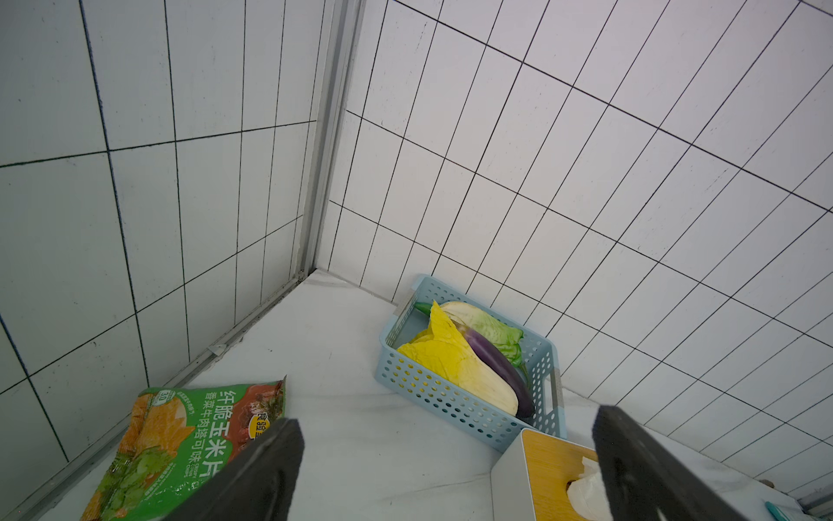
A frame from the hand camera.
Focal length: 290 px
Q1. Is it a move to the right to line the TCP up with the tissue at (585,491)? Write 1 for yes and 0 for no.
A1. 1

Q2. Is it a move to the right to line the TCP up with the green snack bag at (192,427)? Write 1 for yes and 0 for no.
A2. 0

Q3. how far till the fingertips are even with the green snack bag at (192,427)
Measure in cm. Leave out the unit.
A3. 13.2

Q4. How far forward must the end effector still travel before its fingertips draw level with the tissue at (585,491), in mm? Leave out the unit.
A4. 115

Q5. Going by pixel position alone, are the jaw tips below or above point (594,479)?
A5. above

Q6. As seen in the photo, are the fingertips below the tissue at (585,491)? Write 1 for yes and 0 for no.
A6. 0

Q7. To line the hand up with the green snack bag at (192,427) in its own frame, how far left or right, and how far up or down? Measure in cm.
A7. left: 24.4 / down: 18.8

